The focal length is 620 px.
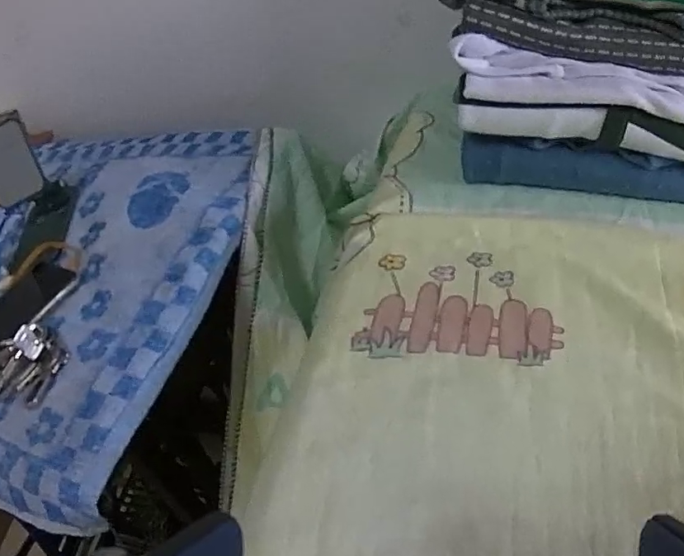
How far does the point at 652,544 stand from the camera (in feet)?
0.394

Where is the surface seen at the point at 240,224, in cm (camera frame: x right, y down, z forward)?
(-9.2, -4.9, 55.5)

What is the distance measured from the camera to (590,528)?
270 mm

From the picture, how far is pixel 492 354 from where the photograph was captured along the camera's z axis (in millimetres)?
364

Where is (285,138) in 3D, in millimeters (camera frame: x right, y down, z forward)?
(-60, -144, 629)

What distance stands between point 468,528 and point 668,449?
12.1cm

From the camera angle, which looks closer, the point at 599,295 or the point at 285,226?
the point at 599,295

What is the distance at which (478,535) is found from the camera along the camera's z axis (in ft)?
0.918

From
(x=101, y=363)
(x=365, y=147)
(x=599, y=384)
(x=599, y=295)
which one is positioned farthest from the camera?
(x=365, y=147)

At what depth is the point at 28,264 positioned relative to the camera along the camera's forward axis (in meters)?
0.569

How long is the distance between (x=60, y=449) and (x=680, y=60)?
519 millimetres

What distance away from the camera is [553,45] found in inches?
16.19

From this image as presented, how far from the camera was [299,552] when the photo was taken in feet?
0.952

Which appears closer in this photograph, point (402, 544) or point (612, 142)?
point (402, 544)

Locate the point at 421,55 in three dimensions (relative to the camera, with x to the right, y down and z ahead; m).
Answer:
(0.075, -0.236, 0.623)

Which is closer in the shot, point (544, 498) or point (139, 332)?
point (544, 498)

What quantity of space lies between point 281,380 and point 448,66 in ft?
1.183

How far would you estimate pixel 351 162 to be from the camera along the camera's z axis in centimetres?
71.2

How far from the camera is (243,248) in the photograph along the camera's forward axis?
556 millimetres

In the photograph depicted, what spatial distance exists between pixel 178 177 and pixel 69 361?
22.3 centimetres

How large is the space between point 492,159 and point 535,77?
77 mm

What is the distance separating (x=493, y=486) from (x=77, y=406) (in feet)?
0.978

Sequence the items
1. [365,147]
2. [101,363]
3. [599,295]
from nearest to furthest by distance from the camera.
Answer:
[599,295]
[101,363]
[365,147]
